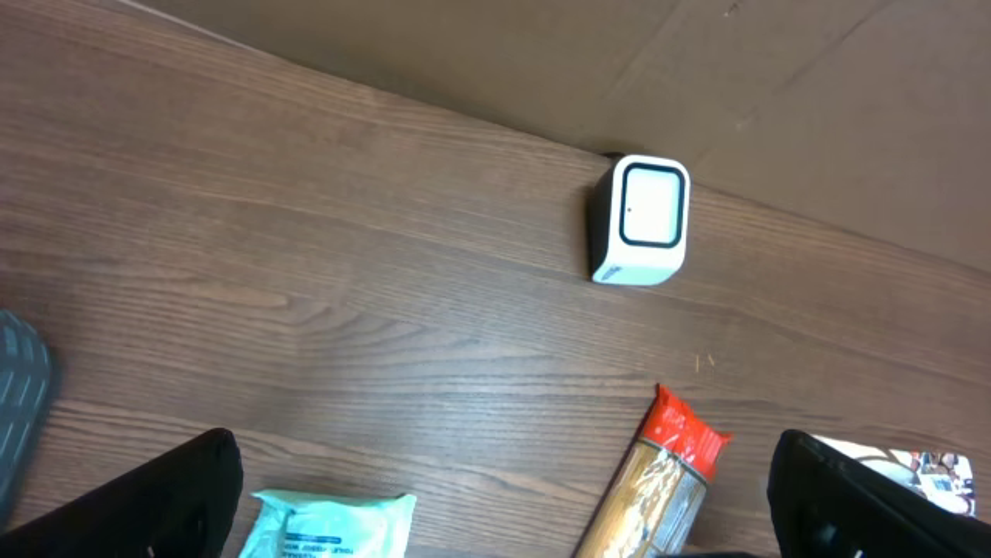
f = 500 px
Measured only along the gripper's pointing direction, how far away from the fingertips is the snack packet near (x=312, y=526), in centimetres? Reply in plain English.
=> Measured along the approach axis, the fingertips are short of the snack packet near (x=312, y=526) by 20.5 centimetres.
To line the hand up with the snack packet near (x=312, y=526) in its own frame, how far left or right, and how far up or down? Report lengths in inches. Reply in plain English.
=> To center the snack packet near (x=312, y=526) on the tool axis, the gripper moves 6.0 inches to the left and 11.2 inches down.
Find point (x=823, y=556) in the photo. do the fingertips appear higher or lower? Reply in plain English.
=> The fingertips are higher in the photo.
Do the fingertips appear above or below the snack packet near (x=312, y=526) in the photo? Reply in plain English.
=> The fingertips appear above the snack packet near (x=312, y=526) in the photo.
